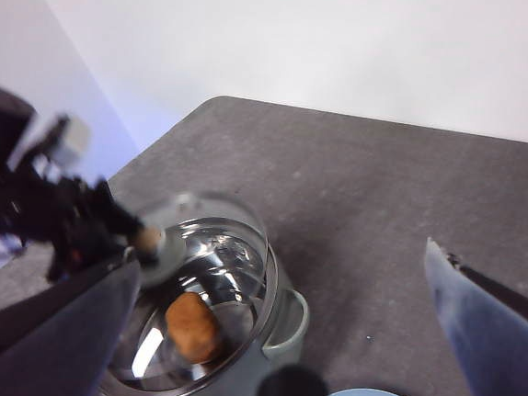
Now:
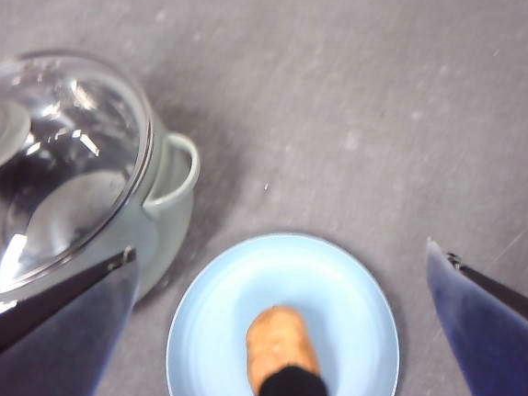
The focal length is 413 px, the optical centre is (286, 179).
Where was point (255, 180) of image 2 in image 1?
[359, 329]
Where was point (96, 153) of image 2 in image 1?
[236, 289]
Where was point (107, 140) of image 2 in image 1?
[244, 278]
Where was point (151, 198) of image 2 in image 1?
[269, 342]
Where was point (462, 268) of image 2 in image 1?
on the gripper
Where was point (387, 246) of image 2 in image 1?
out of view
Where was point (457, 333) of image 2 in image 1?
on the gripper
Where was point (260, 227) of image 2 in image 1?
[359, 377]
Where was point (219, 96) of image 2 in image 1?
[335, 246]
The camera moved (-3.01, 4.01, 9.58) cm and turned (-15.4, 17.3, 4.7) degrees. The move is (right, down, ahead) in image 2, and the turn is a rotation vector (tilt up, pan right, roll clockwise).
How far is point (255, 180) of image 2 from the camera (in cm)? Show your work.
Same point in image 1: (359, 329)
Lens distortion: small
Without the rotation = (359, 329) rotated by (15.4, -17.3, -4.7) degrees = (239, 209)
Shift in y = 209 - 180 = 29 px
Pixels from centre = 209 - 179 = 30 px
Depth = (focal length * move down - pixels from centre * move ahead) / shift = (413 * 4.01 - 30 * 9.58) / 29 = (1656.13 - 287.4) / 29 = 1368.73 / 29 = 47.2 cm
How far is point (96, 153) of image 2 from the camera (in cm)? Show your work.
Same point in image 1: (236, 289)
Lens distortion: small
Without the rotation = (236, 289) rotated by (15.4, -17.3, -4.7) degrees = (110, 188)
Shift in y = 188 - 153 = 35 px
Pixels from centre = 188 - 179 = 9 px
Depth = (focal length * move down - pixels from centre * move ahead) / shift = (413 * 4.01 - 9 * 9.58) / 35 = (1656.13 - 86.22) / 35 = 1569.91 / 35 = 44.9 cm
